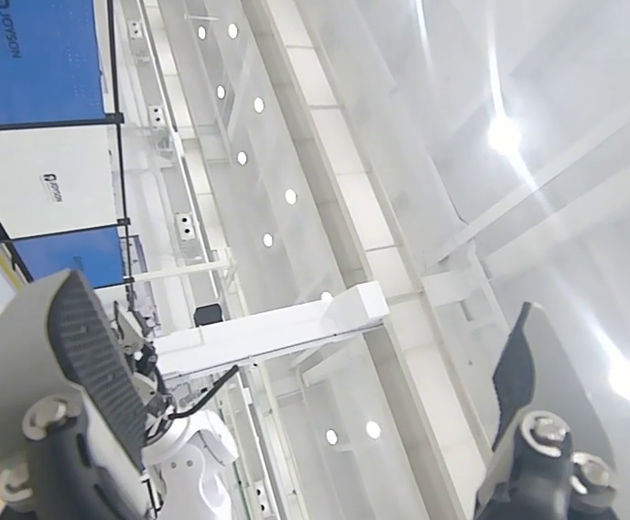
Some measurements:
how far away is the spot at (40, 205) from the camera in this shot
In m, please. Answer in JSON.
Answer: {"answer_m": 3.49}
Give the depth of the spot at (29, 182) relative to the camera. In m, please. Answer in JSON.
Answer: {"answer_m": 3.22}
Need depth of the spot at (191, 446) from the camera. In m, please. Answer in JSON.
Answer: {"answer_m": 0.49}
Is the spot at (88, 217) out past 3 meters from the camera? Answer in JSON.
Answer: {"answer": true}
Is the spot at (70, 135) more in the foreground than the spot at (20, 237)? Answer in JSON.
Answer: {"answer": true}
Give me the range from the camera to the spot at (38, 102). In m, please. Answer in JSON.
Answer: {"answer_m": 2.65}
